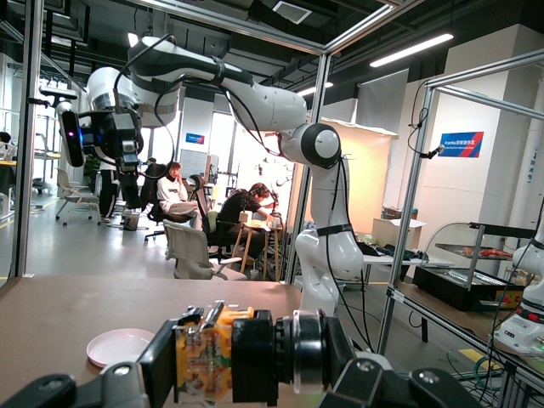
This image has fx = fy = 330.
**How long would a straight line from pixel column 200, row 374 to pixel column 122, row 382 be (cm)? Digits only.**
3.6

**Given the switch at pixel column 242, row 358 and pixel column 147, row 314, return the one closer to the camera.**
switch at pixel column 242, row 358

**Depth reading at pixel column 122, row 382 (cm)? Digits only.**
10.5

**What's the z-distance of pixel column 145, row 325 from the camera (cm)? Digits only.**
103.1

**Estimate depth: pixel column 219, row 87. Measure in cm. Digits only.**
73.3

